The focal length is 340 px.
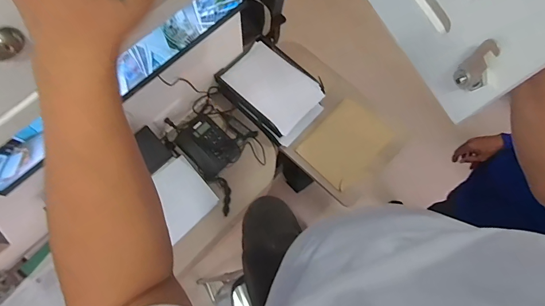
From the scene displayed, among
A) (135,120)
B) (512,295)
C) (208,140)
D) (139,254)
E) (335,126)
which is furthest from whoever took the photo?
(335,126)

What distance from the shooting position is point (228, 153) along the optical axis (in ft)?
3.96

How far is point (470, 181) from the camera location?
1.17m

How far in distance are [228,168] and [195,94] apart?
28.8cm

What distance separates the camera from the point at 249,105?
118.9 centimetres

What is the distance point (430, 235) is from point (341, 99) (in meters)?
1.05

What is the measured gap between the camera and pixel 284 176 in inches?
72.99

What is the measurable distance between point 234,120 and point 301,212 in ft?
2.79

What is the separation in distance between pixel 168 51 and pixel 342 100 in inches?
30.44

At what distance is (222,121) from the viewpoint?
4.076 feet

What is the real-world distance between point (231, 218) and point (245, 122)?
353 mm

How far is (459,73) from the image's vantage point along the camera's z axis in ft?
0.80

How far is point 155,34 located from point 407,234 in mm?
618

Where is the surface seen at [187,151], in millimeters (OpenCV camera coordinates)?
(-291, -5, 1178)

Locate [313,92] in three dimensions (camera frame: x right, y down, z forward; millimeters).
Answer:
(150, -221, 1251)

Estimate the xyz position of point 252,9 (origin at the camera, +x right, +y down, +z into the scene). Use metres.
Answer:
(-0.077, -0.559, 1.330)

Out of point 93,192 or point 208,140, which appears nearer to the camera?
point 93,192

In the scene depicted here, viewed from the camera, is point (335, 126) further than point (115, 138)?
Yes

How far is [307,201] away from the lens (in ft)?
6.20

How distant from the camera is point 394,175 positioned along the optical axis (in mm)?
1963

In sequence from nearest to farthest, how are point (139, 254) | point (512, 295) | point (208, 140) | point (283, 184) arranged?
point (512, 295), point (139, 254), point (208, 140), point (283, 184)

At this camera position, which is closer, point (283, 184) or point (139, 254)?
point (139, 254)

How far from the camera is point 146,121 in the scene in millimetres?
1124
